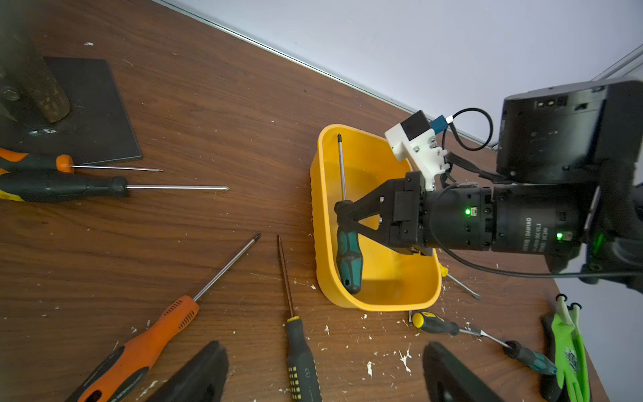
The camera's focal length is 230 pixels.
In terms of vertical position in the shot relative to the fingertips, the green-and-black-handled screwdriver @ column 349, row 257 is further up.
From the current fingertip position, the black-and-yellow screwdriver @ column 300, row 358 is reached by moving 2.1 centimetres left, 13.4 centimetres down and 8.0 centimetres forward.
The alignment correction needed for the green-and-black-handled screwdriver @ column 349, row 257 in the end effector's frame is 3.3 centimetres right and 7.4 centimetres down.
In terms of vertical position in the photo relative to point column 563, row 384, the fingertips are further up.
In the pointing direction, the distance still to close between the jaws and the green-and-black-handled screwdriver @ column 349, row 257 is 15.6 centimetres.
